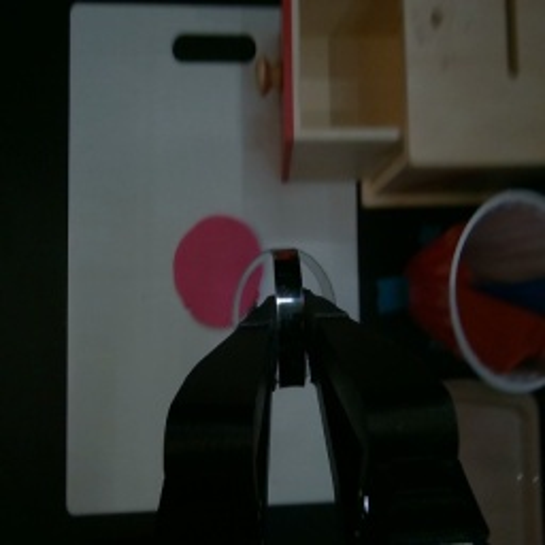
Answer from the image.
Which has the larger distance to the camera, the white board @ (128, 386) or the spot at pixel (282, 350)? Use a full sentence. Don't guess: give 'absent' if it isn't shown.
Of the white board @ (128, 386) and the spot at pixel (282, 350), the one sitting further away is the white board @ (128, 386).
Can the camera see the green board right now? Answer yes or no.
No.
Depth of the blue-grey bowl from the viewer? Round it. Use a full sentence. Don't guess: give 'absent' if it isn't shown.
absent
